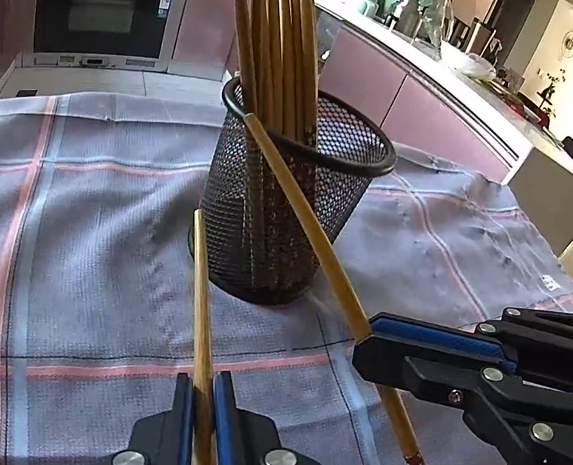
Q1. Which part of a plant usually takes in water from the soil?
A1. The roots

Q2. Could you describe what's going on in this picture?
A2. A black mesh holder full of thin wooden sticks stands on a bluish-grey cloth with a striped check pattern. Two more sticks are outside the holder, near dark gripper parts at the bottom and right edges. A cluttered counter and part of an appliance are visible behind.

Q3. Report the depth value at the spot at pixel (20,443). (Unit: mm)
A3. 109

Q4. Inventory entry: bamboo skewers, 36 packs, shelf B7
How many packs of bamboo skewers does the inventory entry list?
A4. The entry lists 36 packs of bamboo skewers.

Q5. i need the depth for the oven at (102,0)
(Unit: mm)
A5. 1744

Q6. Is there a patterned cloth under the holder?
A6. Yes, the holder stands on a cloth with a striped check pattern.

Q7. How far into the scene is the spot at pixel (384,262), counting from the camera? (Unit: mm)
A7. 288

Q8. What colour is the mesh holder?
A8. Black

